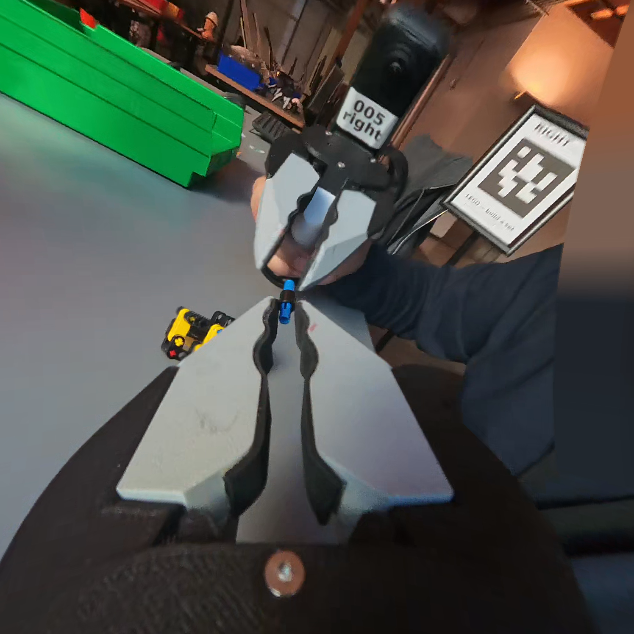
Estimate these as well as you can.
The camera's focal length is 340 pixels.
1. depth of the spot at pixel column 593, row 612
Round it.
0.21 m.
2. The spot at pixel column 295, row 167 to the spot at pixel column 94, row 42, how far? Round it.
0.33 m.
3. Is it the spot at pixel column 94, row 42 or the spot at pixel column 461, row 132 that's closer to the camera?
The spot at pixel column 94, row 42.
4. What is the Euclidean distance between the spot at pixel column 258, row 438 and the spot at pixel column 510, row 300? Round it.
0.40 m.
